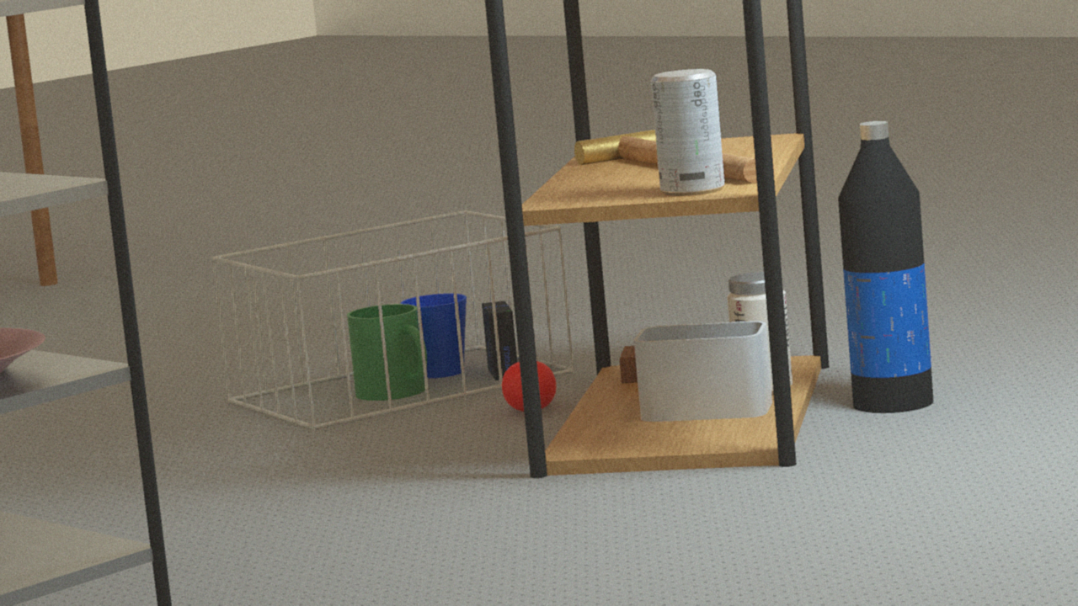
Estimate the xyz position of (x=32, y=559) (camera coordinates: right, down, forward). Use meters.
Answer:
(-0.391, 0.198, 2.154)

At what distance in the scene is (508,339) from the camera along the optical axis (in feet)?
11.039

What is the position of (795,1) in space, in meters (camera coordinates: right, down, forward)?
(0.293, -0.345, 3.188)

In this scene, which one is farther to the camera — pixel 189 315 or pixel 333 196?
pixel 333 196

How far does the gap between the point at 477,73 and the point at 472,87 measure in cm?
29.9

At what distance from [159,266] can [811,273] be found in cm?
151.7

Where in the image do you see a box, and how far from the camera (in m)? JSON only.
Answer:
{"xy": [503, 336], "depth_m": 3.363}

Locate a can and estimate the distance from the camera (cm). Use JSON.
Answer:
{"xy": [687, 132], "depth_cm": 282.2}

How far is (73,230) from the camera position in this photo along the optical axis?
493.1 cm

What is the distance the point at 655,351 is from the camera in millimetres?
3001

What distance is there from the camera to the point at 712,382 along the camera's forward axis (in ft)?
9.829

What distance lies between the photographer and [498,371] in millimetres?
3370

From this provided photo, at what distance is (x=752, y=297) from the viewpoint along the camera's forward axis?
306.8 cm

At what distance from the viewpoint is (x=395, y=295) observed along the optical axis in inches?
157.70

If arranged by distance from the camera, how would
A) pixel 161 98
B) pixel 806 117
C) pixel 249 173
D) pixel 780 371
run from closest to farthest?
pixel 780 371 < pixel 806 117 < pixel 249 173 < pixel 161 98

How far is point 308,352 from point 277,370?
0.107 meters

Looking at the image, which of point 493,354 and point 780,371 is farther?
point 493,354

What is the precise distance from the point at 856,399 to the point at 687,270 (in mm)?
955

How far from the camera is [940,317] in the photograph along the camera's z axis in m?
3.495
